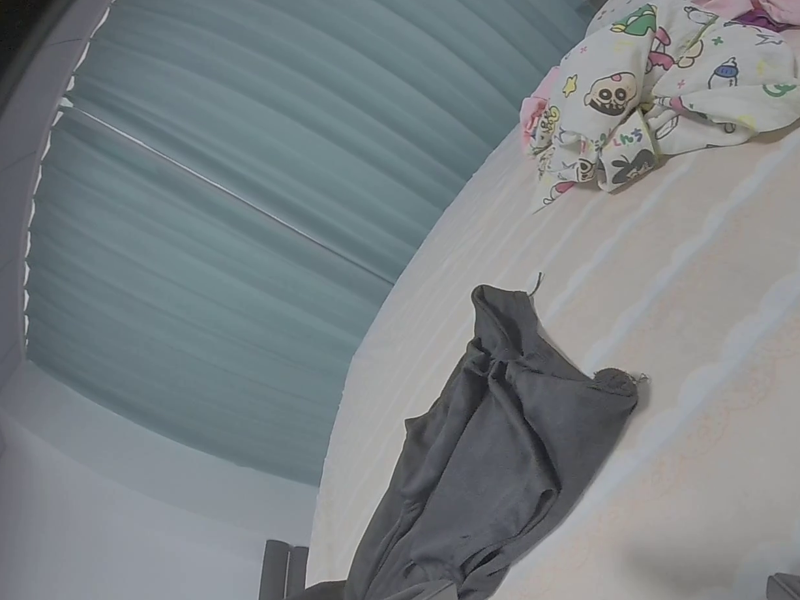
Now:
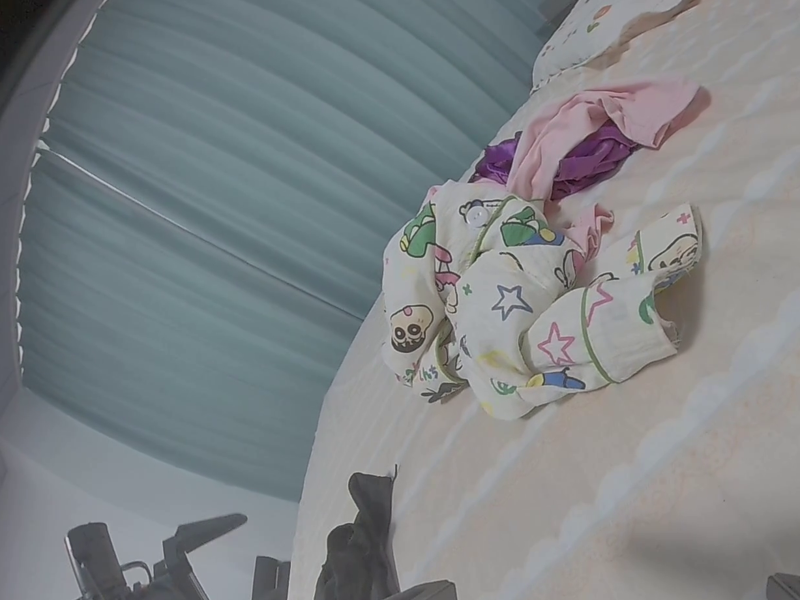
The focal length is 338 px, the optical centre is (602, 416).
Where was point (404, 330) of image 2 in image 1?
[611, 93]
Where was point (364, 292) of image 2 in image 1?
[396, 255]
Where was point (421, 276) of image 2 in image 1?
[638, 51]
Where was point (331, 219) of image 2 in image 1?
[367, 176]
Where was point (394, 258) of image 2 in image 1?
[602, 41]
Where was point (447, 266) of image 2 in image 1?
[664, 48]
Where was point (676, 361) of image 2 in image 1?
out of view
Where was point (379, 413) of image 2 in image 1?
[474, 279]
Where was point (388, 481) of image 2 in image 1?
[526, 294]
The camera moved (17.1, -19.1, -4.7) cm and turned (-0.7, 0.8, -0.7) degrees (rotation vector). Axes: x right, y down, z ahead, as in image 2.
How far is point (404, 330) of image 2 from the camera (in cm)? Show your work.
Match in image 1: (611, 93)
Lens distortion: too large to triangulate
Depth by eye ≈ 25.0 cm
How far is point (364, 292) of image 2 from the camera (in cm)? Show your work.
Match in image 1: (396, 255)
Lens distortion: too large to triangulate
Depth by eye ≈ 137.2 cm
